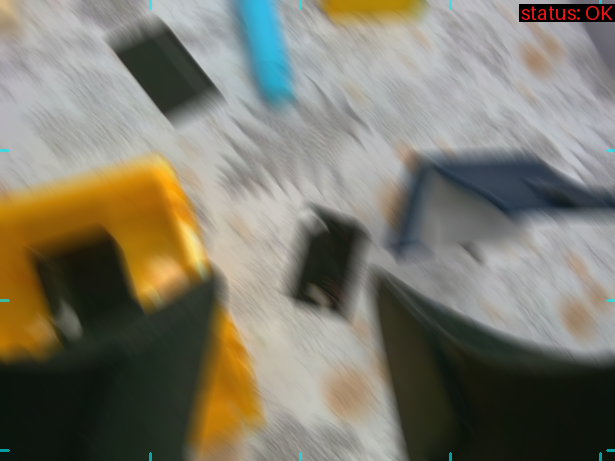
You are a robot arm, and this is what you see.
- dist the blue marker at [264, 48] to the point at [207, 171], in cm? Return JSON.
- {"estimate_cm": 11.7}
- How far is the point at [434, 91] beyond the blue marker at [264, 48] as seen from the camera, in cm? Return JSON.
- {"estimate_cm": 7.7}
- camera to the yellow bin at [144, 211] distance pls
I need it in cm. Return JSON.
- {"estimate_cm": 27.3}
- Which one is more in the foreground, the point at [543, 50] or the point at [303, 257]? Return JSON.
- {"estimate": "point at [303, 257]"}
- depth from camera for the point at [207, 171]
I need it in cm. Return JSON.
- {"estimate_cm": 31.5}
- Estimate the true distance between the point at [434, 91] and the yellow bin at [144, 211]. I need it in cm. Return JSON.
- {"estimate_cm": 31.6}
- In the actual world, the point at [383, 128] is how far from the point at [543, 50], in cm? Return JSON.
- {"estimate_cm": 26.5}
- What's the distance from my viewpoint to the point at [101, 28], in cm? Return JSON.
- {"estimate_cm": 31.8}
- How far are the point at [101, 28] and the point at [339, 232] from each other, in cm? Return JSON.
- {"estimate_cm": 26.9}
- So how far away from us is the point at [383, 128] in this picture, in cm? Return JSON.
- {"estimate_cm": 37.1}
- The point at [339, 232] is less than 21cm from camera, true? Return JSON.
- {"estimate": false}
